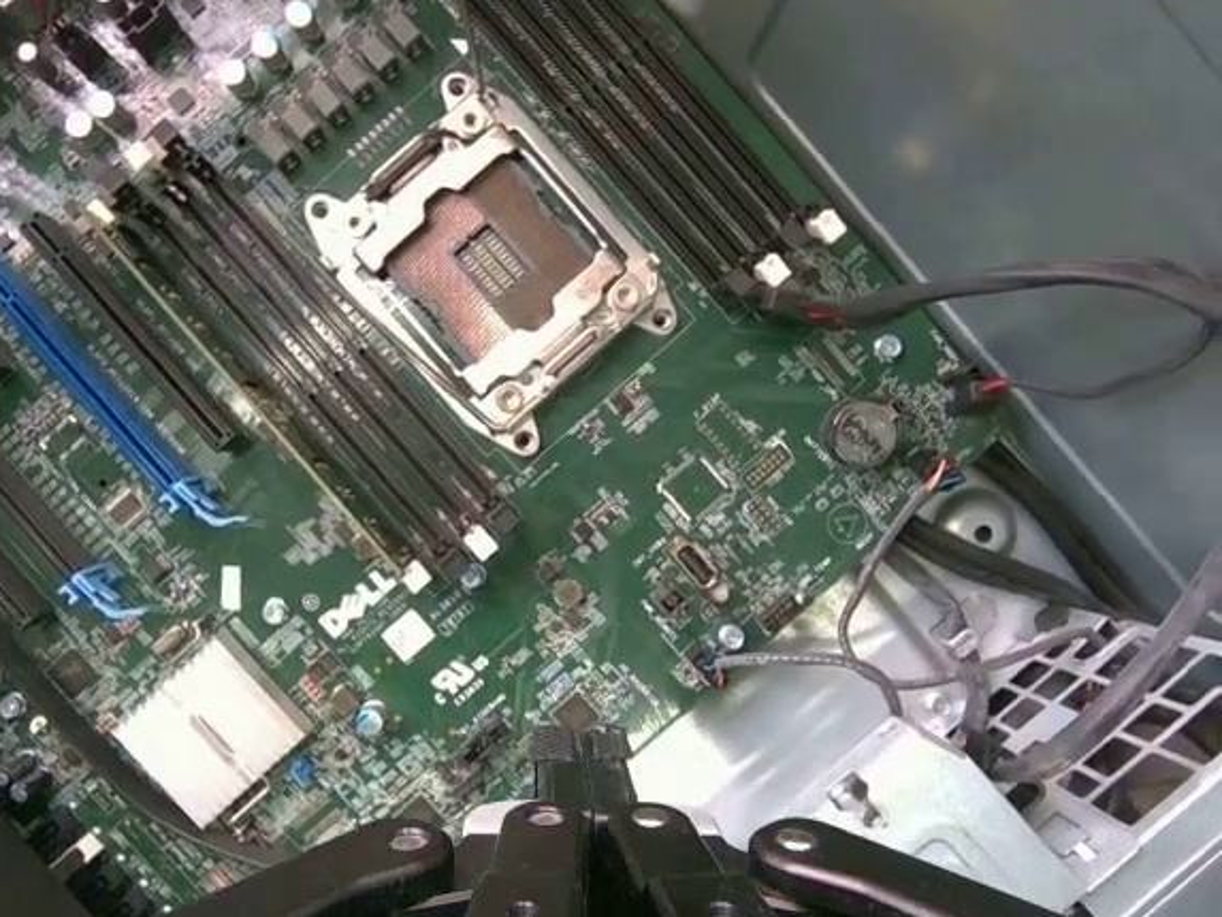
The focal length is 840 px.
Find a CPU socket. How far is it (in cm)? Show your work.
Location: (480, 250)
Edge pixels: (393, 156), (581, 365)
Span in pixels = sqrt((581 - 393)^2 + (365 - 156)^2) = 281 px
Physical span ≈ 8.5 cm
Distance = focal length * physical span / span in pixels = 840 * 8.5 / 281 = 25.4 cm
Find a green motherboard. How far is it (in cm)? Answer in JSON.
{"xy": [683, 500], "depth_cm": 25.9}
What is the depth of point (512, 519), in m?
0.240
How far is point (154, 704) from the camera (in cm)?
25.2
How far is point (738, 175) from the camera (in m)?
0.254
